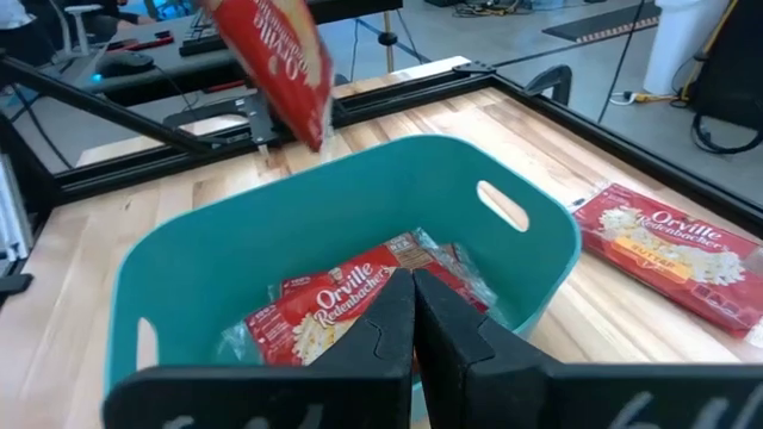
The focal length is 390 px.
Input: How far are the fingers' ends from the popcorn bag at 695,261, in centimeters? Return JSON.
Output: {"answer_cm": 34.4}
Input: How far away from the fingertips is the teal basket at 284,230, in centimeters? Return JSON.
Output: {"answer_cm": 23.1}
